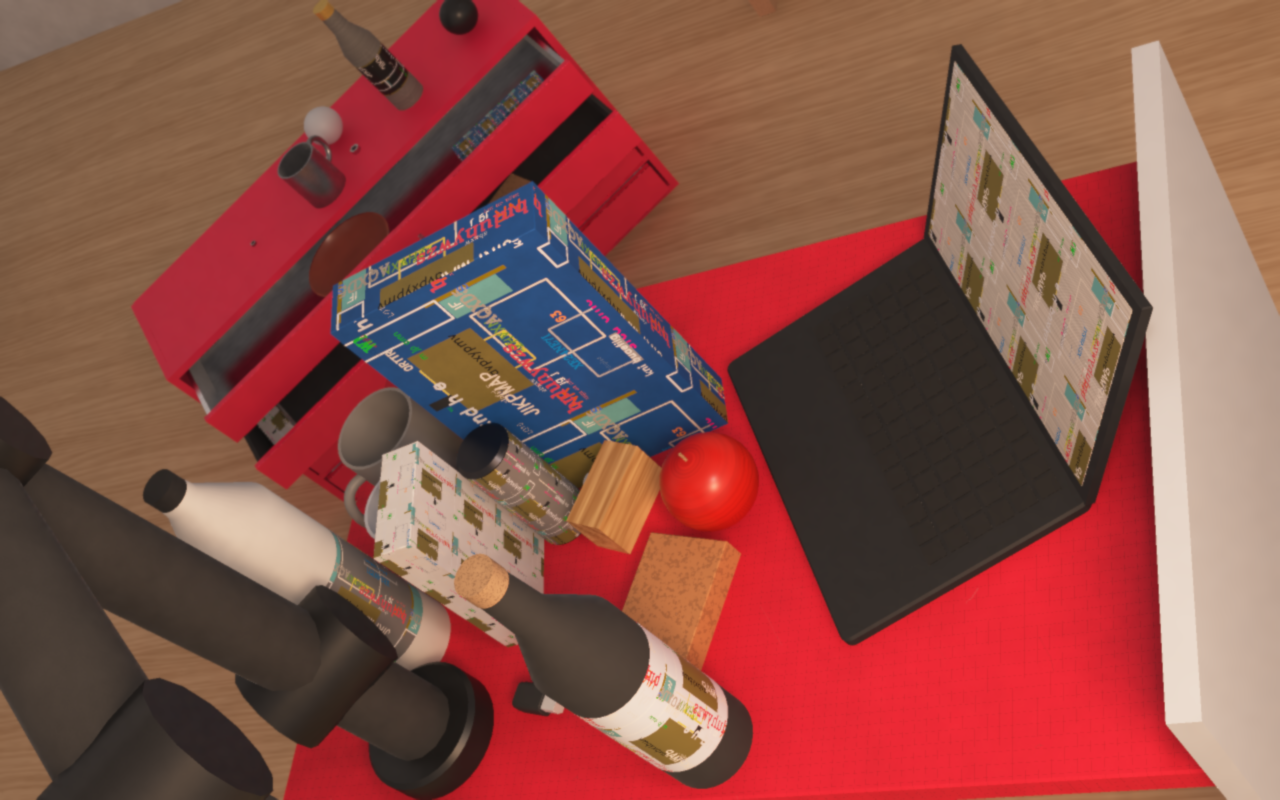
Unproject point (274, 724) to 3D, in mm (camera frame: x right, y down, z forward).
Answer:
(-275, 244, 1169)

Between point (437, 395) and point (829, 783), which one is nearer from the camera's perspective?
point (829, 783)

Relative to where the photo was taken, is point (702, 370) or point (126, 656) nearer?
point (126, 656)

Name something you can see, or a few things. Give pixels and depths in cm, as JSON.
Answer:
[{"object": "laptop", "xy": [950, 379], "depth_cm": 121.4}, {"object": "can", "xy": [519, 481], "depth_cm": 128.6}]

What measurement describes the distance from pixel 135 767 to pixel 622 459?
61.8 centimetres

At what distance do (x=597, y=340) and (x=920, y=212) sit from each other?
4.738 ft

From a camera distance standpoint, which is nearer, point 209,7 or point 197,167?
point 197,167

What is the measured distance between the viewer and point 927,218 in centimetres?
128.9

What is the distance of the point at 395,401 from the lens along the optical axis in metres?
1.442

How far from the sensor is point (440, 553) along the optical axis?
4.026 ft

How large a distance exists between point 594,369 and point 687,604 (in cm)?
20.3

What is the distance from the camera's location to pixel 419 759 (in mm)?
1278

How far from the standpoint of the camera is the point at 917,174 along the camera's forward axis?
260.8cm

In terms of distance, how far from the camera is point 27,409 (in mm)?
3784

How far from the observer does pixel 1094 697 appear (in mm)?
1036

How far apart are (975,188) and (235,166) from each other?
297.6 centimetres

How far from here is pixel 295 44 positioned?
3998 millimetres

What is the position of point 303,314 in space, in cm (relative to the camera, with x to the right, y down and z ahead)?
(-57.8, -14.7, 266.7)
